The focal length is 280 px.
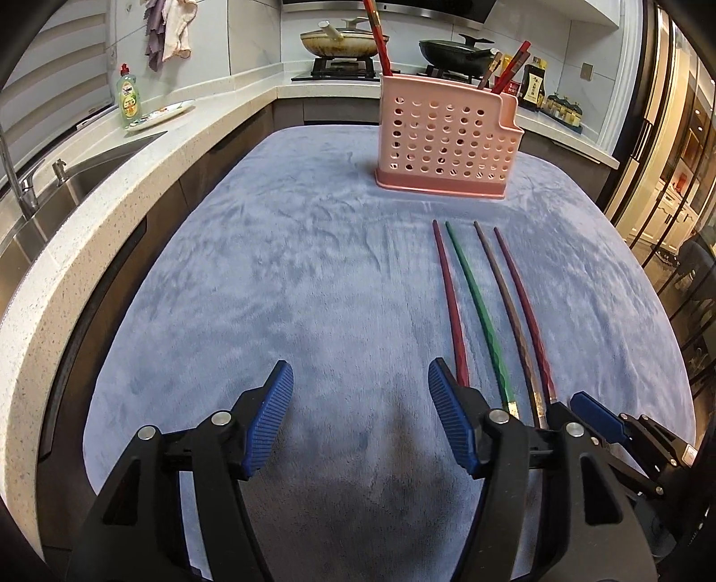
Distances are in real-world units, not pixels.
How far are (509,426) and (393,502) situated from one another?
0.099 meters

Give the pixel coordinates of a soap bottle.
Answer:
(129, 97)

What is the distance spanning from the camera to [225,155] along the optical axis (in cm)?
44.2

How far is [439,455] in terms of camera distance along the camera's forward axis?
142 millimetres

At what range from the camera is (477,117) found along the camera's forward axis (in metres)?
0.248

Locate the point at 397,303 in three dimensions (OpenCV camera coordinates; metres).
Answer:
(0.030, 0.010, 0.216)

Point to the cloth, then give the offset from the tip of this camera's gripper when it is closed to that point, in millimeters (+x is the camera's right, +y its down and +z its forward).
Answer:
(291, 269), offset (-58, -54, 105)

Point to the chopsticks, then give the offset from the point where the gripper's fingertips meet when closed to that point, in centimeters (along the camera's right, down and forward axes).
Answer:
[484,315], offset (10.2, -1.5, 7.5)

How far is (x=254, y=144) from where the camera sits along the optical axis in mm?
570

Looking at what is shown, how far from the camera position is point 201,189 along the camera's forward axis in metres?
0.392

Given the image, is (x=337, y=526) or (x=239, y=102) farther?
(x=239, y=102)

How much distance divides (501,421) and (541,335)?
0.167 metres

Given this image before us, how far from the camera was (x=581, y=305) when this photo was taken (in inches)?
8.53

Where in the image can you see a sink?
[66,178]

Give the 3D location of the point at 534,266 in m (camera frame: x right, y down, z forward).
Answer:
(0.187, -0.026, 0.251)

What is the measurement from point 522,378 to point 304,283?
19.0 centimetres

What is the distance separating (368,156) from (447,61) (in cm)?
73.3

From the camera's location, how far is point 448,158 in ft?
0.959

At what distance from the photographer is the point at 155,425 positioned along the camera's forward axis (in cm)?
13.9

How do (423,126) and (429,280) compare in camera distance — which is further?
(423,126)

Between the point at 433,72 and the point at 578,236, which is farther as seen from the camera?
the point at 433,72
